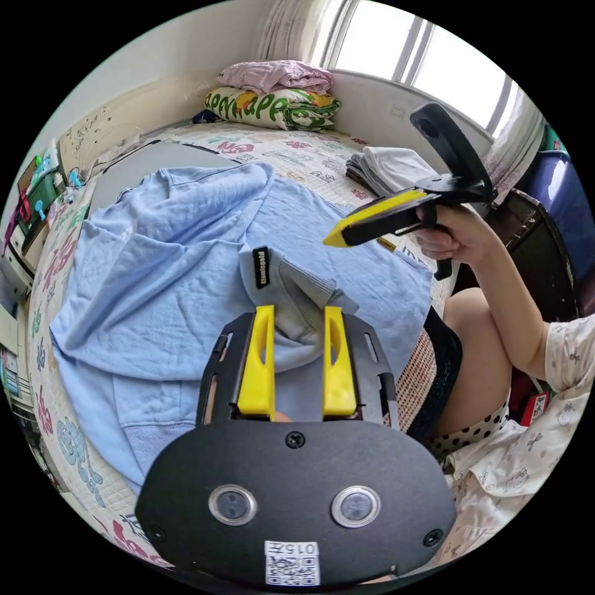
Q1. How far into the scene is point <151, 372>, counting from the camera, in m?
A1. 0.237 m.

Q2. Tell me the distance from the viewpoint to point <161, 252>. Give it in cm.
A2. 29.2 cm.

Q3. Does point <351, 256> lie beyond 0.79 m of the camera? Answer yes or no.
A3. No.

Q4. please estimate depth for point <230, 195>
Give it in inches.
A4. 15.6 in.

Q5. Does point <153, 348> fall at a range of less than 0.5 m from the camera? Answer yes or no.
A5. Yes.

